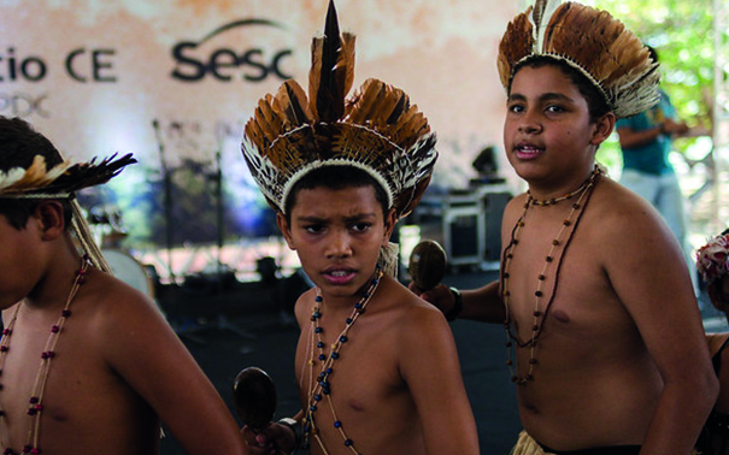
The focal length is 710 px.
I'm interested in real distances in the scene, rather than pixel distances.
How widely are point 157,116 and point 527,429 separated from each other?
7309 mm

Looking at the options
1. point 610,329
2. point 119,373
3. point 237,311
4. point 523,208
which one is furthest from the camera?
point 237,311

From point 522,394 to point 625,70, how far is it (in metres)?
0.77

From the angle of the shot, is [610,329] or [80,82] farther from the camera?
[80,82]

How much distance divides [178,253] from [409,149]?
24.8 ft

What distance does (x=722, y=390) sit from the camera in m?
1.75

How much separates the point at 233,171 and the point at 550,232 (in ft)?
23.9

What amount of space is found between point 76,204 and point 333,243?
1.69 ft

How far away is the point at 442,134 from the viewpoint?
9.62 meters

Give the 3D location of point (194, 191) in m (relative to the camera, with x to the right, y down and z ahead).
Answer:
(-2.02, -0.42, 8.43)

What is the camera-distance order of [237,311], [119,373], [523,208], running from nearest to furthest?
[119,373] → [523,208] → [237,311]

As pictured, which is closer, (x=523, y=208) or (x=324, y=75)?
(x=324, y=75)

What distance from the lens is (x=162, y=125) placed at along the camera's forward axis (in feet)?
27.1

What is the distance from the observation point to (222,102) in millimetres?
8547

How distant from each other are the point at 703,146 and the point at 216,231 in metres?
19.0

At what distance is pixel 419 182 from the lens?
4.89ft

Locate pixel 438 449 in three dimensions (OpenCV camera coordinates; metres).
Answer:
(0.12, 0.38, 1.20)

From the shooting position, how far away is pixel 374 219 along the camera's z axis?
1.36m

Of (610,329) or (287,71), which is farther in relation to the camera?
(287,71)

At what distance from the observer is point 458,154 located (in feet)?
31.8

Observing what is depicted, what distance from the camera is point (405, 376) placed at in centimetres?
129

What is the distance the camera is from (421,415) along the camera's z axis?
124cm

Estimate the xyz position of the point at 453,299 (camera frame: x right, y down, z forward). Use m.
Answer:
(0.23, 0.19, 1.87)
